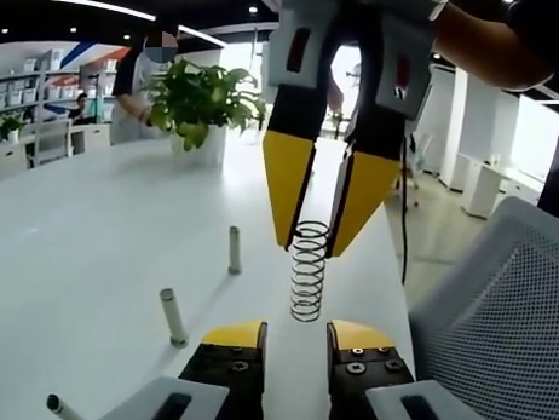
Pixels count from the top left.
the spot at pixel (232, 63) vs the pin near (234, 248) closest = The pin near (234, 248).
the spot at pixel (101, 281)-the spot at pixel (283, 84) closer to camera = The spot at pixel (283, 84).
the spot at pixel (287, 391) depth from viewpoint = 16 centimeters.
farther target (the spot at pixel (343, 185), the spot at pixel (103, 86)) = The spot at pixel (103, 86).
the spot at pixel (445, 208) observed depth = 312 centimeters.
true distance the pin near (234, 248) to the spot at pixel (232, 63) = 562 centimeters.
